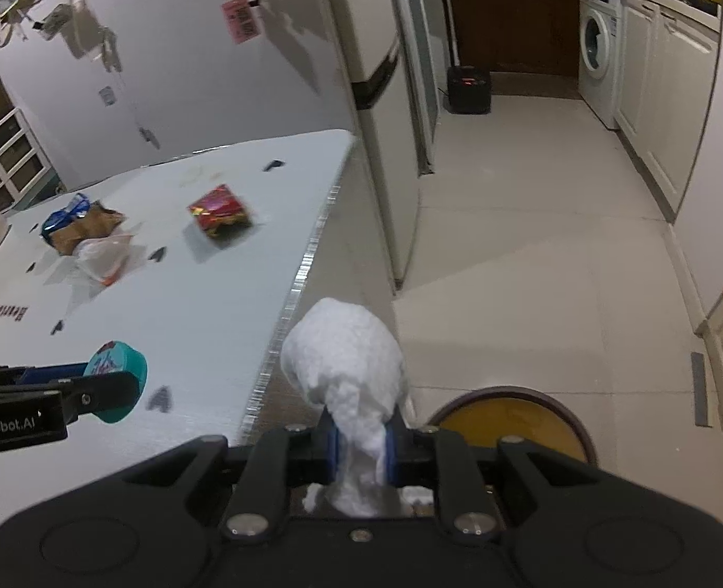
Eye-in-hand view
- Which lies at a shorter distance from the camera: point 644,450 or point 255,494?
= point 255,494
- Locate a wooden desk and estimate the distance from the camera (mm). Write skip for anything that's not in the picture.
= skip
